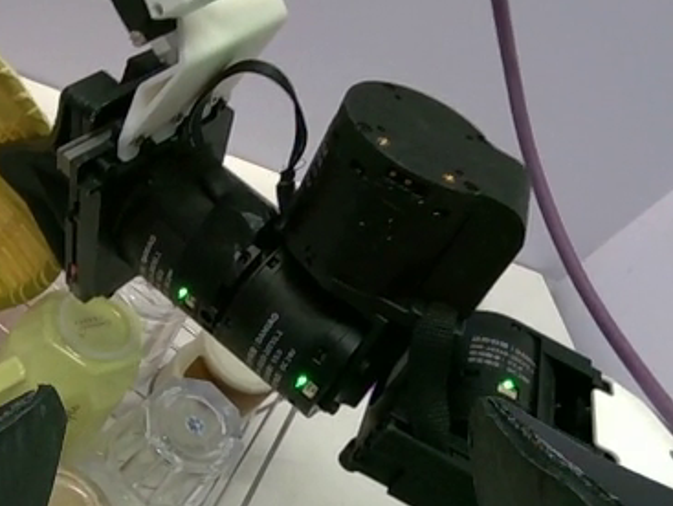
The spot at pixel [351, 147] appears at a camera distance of 22.0 cm.
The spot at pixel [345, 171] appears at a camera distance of 22.3 cm.
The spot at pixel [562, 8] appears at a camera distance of 77.9 cm.
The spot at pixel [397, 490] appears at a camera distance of 25.6 cm.
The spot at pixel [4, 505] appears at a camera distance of 11.3 cm.
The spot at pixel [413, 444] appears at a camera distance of 24.4 cm.
